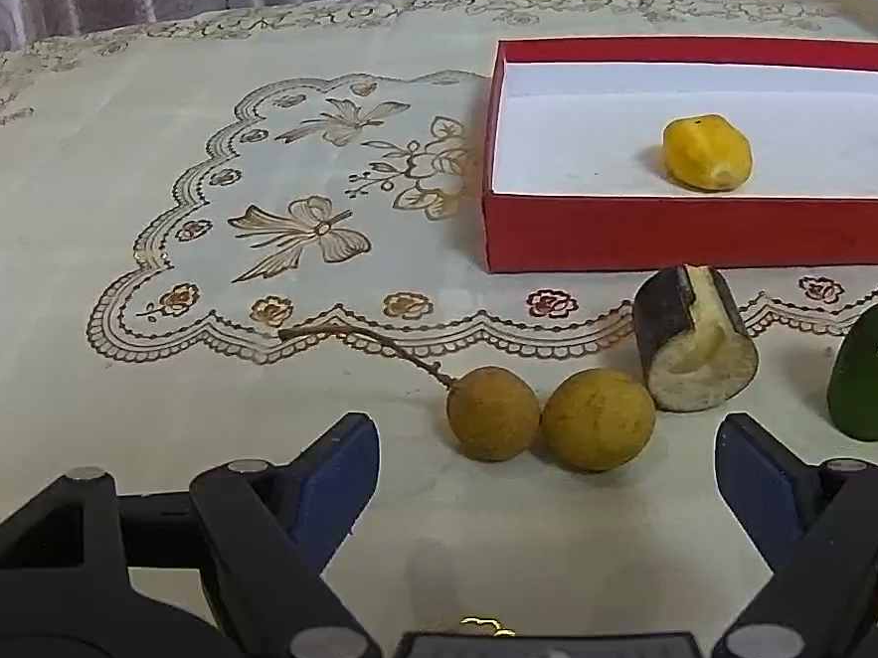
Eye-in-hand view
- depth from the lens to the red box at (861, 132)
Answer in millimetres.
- About 396 millimetres.
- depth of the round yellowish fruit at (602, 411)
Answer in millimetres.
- About 199 millimetres.
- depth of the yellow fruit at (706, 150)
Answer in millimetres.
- About 328 millimetres.
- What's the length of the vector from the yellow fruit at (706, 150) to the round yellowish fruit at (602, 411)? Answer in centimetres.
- About 16.6 centimetres.
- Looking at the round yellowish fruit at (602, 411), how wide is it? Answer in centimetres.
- About 3.2 centimetres.
